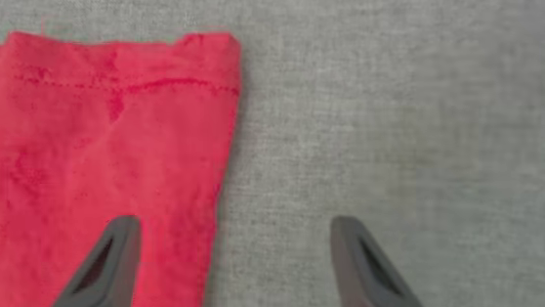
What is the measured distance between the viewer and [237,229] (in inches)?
5.88

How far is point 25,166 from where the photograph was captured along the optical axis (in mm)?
159

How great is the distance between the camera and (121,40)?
0.18 meters

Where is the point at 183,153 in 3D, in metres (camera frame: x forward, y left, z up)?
(0.153, 0.029, 0.000)

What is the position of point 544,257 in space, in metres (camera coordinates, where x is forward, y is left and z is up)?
(0.138, -0.076, -0.029)

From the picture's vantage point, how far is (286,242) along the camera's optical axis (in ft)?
0.48

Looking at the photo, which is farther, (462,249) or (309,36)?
(309,36)

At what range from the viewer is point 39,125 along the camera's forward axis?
0.16 metres

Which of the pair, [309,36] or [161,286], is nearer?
[161,286]

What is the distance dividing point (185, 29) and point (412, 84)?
3.19 inches

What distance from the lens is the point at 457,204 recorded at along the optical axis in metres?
0.14

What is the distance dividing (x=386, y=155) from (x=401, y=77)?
2.7 centimetres

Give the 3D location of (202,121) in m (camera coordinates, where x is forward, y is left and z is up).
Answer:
(0.157, 0.023, 0.010)

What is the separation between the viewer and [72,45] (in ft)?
0.57

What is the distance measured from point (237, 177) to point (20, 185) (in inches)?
2.96

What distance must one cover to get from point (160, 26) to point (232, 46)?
0.03 meters

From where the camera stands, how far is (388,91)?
159mm

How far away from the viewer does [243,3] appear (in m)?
0.18

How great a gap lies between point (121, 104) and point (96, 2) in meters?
0.05

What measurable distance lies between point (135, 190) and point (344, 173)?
67 mm
